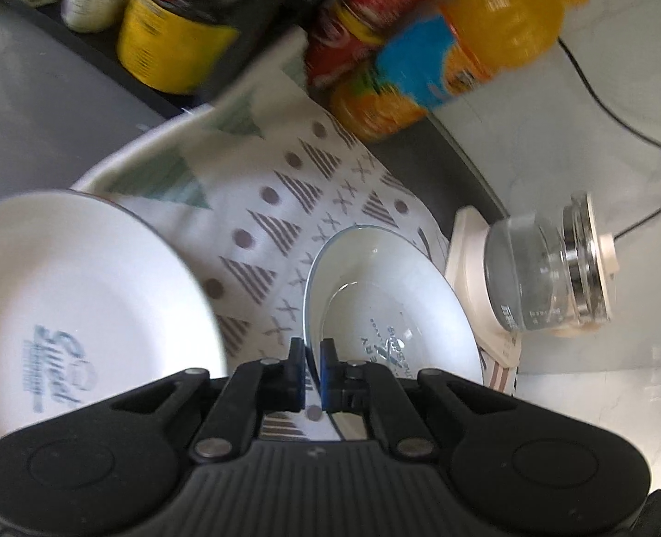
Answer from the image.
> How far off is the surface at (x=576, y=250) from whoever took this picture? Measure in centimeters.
It's 27.8 cm away.
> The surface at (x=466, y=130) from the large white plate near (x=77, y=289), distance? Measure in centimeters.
Straight line: 42.0 cm.
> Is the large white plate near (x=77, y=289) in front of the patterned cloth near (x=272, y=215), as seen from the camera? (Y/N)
Y
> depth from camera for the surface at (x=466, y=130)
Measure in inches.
It's about 14.6 in away.
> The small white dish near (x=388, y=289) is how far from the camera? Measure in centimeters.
That's 22.6 cm.
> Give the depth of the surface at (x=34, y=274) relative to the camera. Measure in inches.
Approximately 6.0 in.
